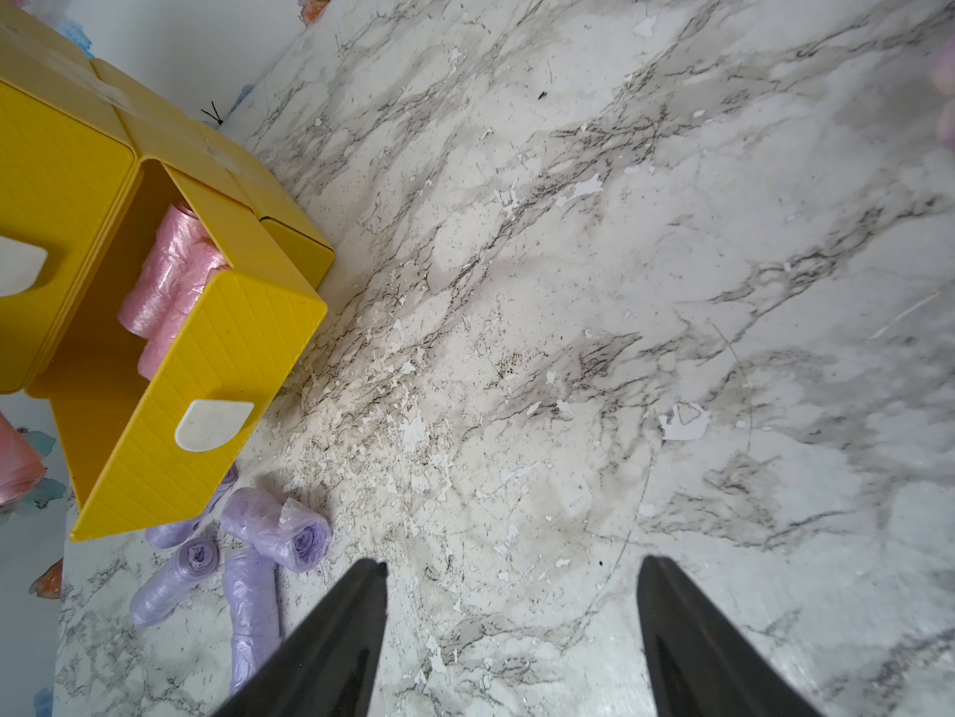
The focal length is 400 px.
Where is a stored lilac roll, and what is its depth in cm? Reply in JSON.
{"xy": [194, 561], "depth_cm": 36.8}
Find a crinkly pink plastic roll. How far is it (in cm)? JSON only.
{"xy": [190, 282], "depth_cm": 27.0}
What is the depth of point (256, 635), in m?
0.311
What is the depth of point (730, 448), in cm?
20.6
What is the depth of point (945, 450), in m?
0.169
